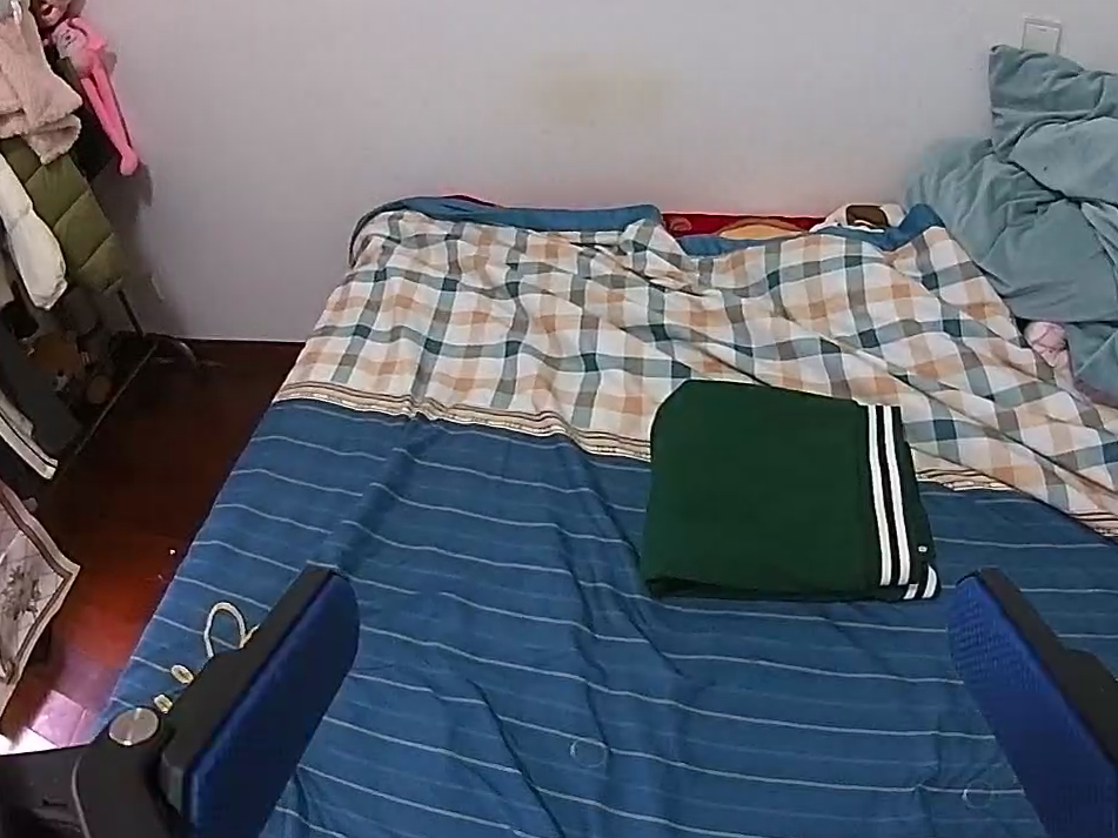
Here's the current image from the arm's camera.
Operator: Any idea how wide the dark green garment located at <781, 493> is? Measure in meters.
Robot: 0.308 meters
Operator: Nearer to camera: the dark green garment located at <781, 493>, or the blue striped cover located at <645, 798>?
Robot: the blue striped cover
